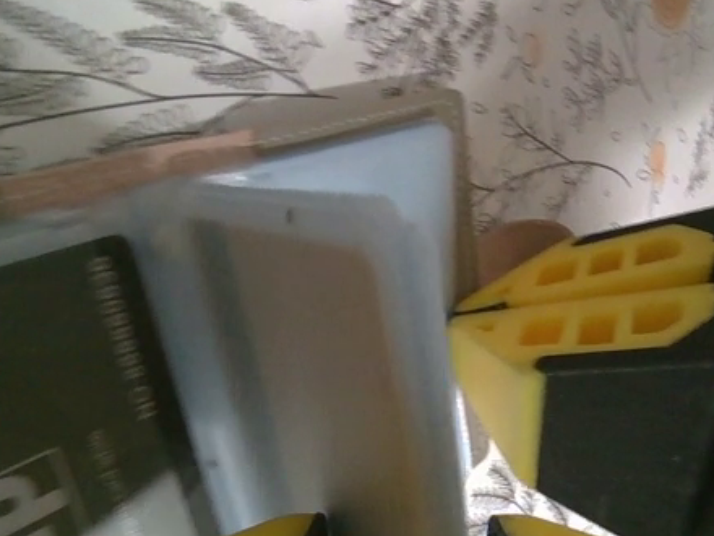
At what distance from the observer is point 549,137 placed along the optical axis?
189 millimetres

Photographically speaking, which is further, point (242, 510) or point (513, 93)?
point (513, 93)

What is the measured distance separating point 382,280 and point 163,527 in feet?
0.226

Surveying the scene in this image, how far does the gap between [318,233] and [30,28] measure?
5.9cm

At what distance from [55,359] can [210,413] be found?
0.085 ft

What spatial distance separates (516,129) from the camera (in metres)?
0.178

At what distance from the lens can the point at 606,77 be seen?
0.208 meters

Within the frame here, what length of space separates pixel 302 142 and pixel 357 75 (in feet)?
0.076

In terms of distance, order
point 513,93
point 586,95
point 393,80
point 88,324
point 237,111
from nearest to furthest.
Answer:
1. point 88,324
2. point 237,111
3. point 393,80
4. point 513,93
5. point 586,95

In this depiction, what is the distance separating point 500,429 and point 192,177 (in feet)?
0.278

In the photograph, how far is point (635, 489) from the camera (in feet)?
0.408

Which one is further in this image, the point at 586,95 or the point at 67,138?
the point at 586,95

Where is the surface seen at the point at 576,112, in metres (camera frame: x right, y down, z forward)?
(0.069, -0.049, 0.198)

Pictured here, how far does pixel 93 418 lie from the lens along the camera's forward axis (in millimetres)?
97

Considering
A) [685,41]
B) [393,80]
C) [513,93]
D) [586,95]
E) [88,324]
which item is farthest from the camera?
[685,41]

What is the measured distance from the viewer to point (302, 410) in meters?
0.088

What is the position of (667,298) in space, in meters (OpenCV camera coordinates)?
(0.062, 0.006, 0.122)

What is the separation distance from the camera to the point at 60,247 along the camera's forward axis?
0.304 feet

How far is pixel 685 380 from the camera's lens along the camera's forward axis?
10.6cm

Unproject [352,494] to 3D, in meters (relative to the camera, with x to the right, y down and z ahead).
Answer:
(-0.001, 0.031, 0.085)

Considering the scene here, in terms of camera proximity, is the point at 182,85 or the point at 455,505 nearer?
the point at 455,505

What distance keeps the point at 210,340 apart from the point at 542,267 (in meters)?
0.089

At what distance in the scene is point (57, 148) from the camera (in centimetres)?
10.1
